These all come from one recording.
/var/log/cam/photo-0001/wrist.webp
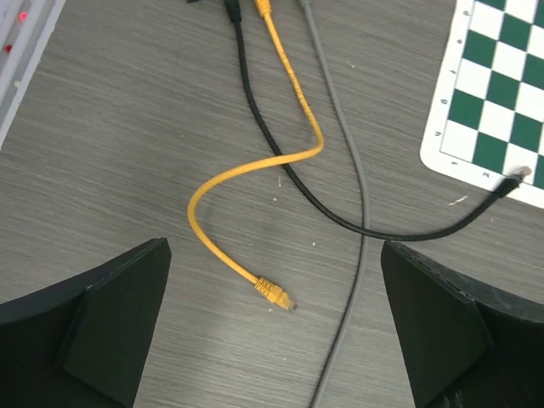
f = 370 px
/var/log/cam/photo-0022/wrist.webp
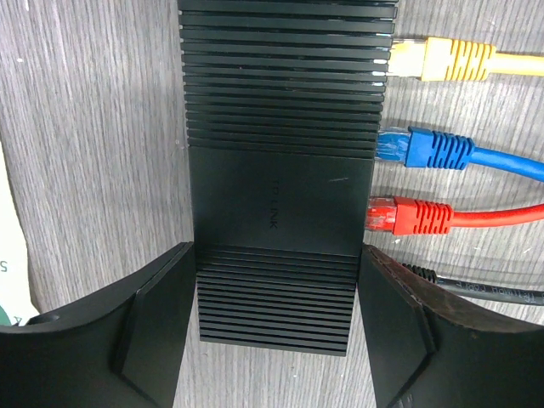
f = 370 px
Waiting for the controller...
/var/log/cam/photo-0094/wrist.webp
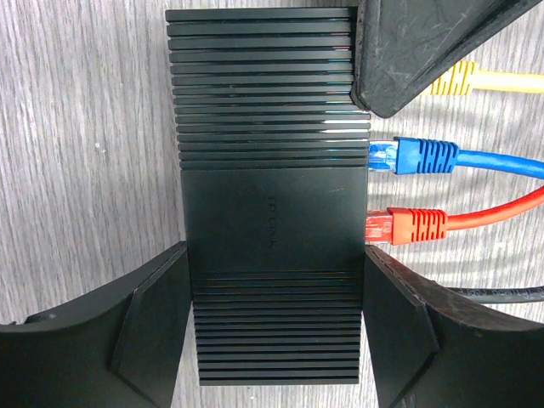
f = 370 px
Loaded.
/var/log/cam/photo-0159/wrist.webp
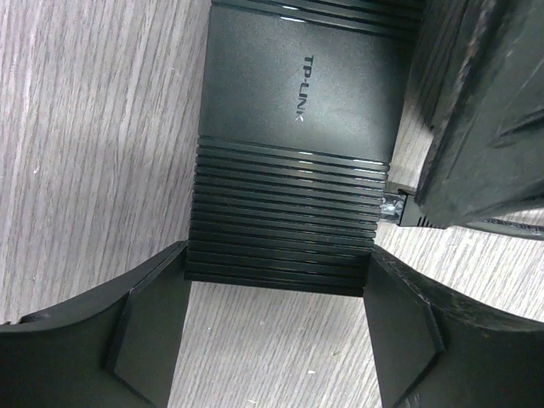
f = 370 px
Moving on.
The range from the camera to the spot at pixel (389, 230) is 158 mm.
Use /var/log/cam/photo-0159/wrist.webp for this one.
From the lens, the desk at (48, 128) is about 138 mm away.
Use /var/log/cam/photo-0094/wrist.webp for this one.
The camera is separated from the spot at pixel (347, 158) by 123 mm.
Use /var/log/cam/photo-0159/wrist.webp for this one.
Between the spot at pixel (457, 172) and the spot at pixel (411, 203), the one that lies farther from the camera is the spot at pixel (411, 203).
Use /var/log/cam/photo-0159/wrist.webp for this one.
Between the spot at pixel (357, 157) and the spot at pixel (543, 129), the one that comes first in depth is the spot at pixel (543, 129).
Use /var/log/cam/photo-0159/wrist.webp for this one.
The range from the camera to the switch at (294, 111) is 117 mm.
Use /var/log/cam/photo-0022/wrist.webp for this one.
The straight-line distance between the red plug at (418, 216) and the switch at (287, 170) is 55 mm.
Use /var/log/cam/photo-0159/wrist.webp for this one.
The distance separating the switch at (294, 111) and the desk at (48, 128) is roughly 93 mm.
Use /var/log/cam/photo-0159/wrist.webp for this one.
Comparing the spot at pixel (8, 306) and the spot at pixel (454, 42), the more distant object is the spot at pixel (8, 306).
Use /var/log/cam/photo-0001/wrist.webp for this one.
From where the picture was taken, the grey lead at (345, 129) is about 359 mm away.
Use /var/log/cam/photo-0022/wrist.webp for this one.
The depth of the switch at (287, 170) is 126 mm.
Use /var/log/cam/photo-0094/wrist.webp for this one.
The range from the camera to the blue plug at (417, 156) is 129 mm.
